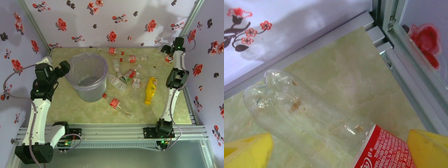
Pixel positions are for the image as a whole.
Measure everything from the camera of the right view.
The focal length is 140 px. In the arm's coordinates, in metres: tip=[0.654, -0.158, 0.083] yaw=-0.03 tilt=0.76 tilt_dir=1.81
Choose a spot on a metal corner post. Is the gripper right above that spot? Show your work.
Metal corner post: at (399, 42)
Going straight down, the gripper lands at: (352, 133)
Gap right in the picture ≈ 0.068 m
Gap up in the picture ≈ 0.119 m
Picture right, in the arm's axes = (cos(yaw), sin(yaw)) = (cos(-0.03), sin(-0.03)) = (1.000, -0.030)
Picture up, in the arm's axes = (-sin(yaw), cos(yaw)) = (0.030, 1.000)
Move = gap right × picture right + gap up × picture up = 0.068 × (1.000, -0.030) + 0.119 × (0.030, 1.000) = (0.072, 0.117) m
Target = tip + move = (0.654, -0.158) + (0.072, 0.117) = (0.726, -0.041) m
Length of the move = √(0.072² + 0.117²) = 0.137 m
Lined up (within 0.02 m)? 0.137 ≥ 0.02, so no
